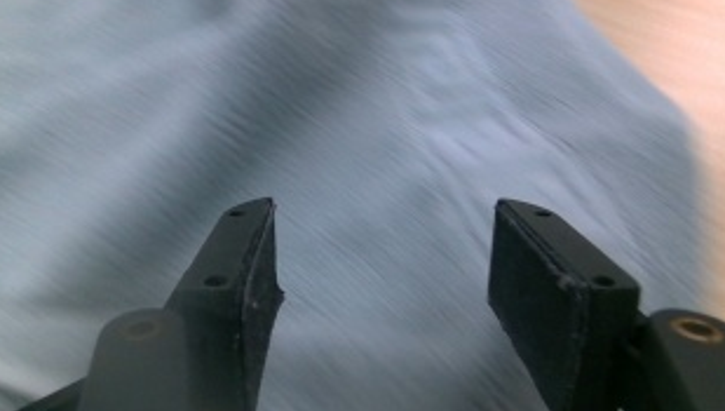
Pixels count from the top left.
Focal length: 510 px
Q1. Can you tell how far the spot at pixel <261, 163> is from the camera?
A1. About 19.8 centimetres.

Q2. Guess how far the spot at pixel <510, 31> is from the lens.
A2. About 23.2 centimetres.

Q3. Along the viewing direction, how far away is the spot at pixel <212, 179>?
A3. That's 19.2 centimetres.

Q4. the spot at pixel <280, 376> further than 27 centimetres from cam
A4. No

